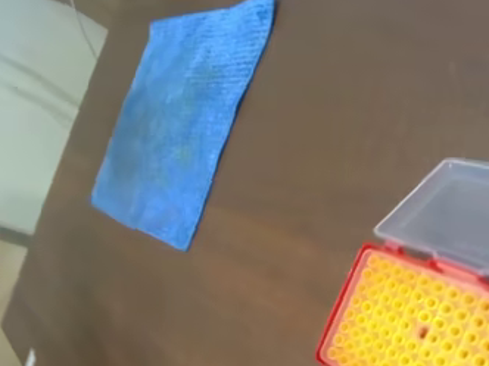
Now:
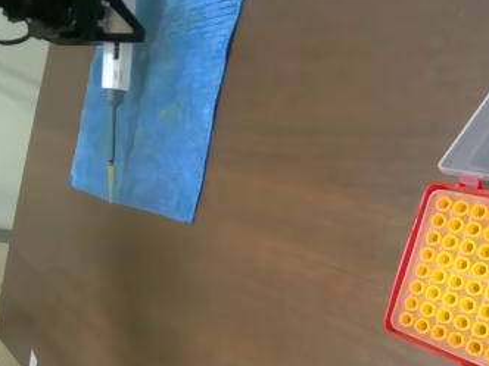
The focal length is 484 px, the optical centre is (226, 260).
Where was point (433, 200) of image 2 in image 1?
[366, 257]
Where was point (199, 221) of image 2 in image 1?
[192, 250]
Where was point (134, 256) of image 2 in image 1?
[134, 274]
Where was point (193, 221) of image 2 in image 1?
[188, 249]
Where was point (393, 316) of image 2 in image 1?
[323, 349]
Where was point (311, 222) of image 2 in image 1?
[283, 264]
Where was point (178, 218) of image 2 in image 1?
[176, 245]
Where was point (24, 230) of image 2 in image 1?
[43, 237]
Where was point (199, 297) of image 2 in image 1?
[182, 318]
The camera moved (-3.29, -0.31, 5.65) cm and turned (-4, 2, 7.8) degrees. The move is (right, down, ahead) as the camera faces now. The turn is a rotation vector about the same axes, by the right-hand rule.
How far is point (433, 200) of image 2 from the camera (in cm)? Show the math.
Same point in image 1: (366, 257)
Lens distortion: small
With the camera's turn undone = (366, 257) rotated by (4, -2, -7.8) degrees = (344, 206)
Shift in x = 344 - 433 = -89 px
Pixels from centre = 344 - 226 = 118 px
Depth = (focal length × move right - pixels from centre × move ahead) / shift = (484 × (-3.29) - 118 × 5.65) / (-89) = (-1592.36 - 666.7) / (-89) = -2259.06 / (-89) = 25.4 cm
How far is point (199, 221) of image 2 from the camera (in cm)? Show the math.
Same point in image 1: (192, 250)
Lens distortion: small
With the camera's turn undone = (192, 250) rotated by (4, -2, -7.8) degrees = (172, 222)
Shift in x = 172 - 199 = -27 px
Pixels from centre = 172 - 226 = -54 px
Depth = (focal length × move right - pixels from centre × move ahead) / shift = (484 × (-3.29) - (-54) × 5.65) / (-27) = (-1592.36 - (-305.1)) / (-27) = -1287.26 / (-27) = 47.7 cm
